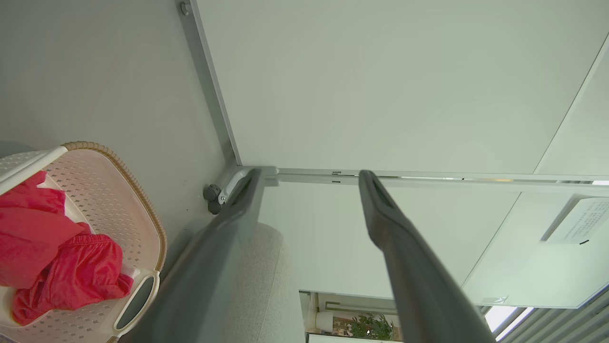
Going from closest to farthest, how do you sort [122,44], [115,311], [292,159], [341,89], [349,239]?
[115,311], [122,44], [341,89], [292,159], [349,239]

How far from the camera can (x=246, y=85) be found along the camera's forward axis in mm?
783

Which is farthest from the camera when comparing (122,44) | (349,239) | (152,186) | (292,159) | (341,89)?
(349,239)

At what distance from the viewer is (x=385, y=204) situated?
8.5cm

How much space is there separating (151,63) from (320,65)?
47.1 cm

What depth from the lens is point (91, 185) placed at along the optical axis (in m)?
0.382

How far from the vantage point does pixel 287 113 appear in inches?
32.37

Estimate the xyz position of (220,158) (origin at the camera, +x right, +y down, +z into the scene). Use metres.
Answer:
(-0.347, -0.023, 0.967)

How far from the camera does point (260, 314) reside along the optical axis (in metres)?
0.549

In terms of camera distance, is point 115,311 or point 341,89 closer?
point 115,311

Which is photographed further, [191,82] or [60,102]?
[191,82]

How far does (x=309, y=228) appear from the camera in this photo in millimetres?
1140

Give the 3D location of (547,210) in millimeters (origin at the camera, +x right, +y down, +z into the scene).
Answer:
(995, 191, 903)

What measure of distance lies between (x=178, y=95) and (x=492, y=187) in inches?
45.77

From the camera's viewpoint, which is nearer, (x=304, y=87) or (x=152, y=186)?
(x=152, y=186)

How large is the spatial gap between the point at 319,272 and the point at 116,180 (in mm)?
1200

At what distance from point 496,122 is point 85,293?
1.111 m

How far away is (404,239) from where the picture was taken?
70mm

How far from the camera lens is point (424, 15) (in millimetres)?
602

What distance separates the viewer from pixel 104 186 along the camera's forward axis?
1.259 ft

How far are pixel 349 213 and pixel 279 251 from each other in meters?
0.440

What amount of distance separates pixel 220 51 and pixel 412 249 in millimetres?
819

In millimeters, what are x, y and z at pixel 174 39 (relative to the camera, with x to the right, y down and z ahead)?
(-387, -372, 682)
